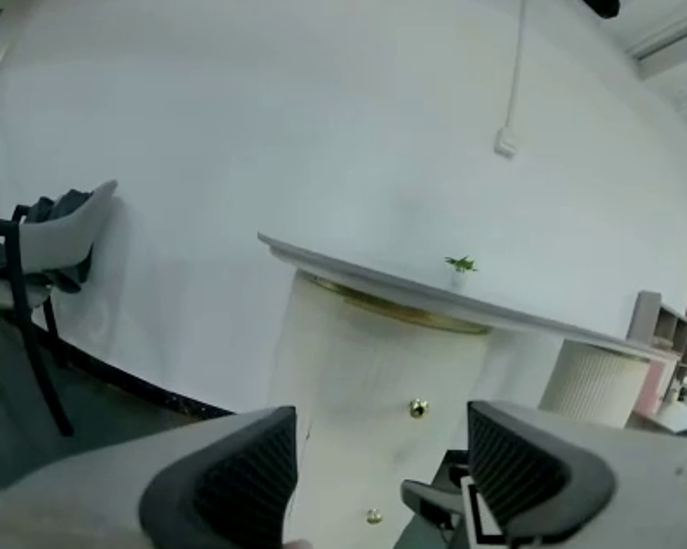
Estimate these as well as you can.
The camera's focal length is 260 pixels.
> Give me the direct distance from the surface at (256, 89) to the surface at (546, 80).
about 46.3 inches
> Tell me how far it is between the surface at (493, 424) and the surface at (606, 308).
about 55.5 inches
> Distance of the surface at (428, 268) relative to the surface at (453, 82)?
about 27.2 inches
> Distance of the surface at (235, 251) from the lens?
about 31.6 inches
